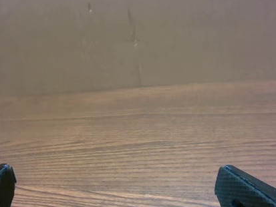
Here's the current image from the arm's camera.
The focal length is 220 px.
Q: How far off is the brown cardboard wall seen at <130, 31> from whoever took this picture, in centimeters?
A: 56.8 centimeters
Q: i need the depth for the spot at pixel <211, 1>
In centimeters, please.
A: 51.4 centimeters
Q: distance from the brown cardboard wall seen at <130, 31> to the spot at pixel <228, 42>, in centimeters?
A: 24.6 centimeters
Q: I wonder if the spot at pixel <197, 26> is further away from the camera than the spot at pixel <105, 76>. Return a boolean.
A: false
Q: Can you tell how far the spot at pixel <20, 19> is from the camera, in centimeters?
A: 57.7 centimeters
